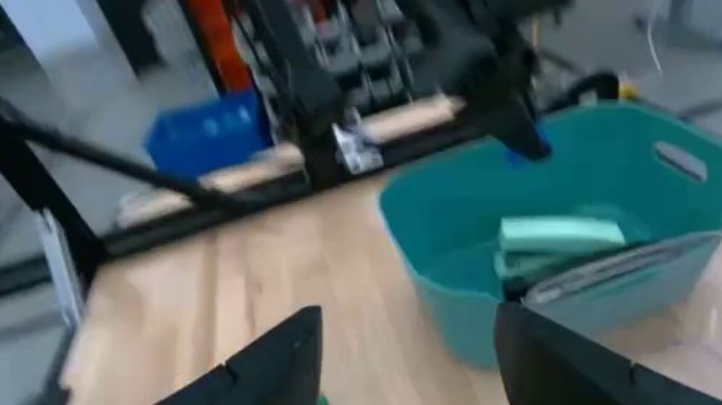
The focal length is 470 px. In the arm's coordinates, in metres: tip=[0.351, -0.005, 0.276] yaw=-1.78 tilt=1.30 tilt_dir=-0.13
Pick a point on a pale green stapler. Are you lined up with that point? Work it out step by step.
Pale green stapler: pixel (563, 235)
Going straight down, the gripper lands: below the image
Gap right in the image ≈ 0.125 m
Gap up in the image ≈ 0.290 m
Image right, in the arm's axes = (cos(yaw), sin(yaw)) = (cos(-1.78), sin(-1.78)) = (-0.208, -0.978)
Image up, in the arm's axes = (-sin(yaw), cos(yaw)) = (0.978, -0.208)
Move = gap right × image right + gap up × image up = 0.125 × (-0.208, -0.978) + 0.290 × (0.978, -0.208) = (0.258, -0.183) m
Target = tip + move = (0.351, -0.005) + (0.258, -0.183) = (0.609, -0.188) m
Distance to move = √(0.258² + (-0.183)²) = 0.316 m
Lined up (within 0.02 m)? 0.316 ≥ 0.02, so no
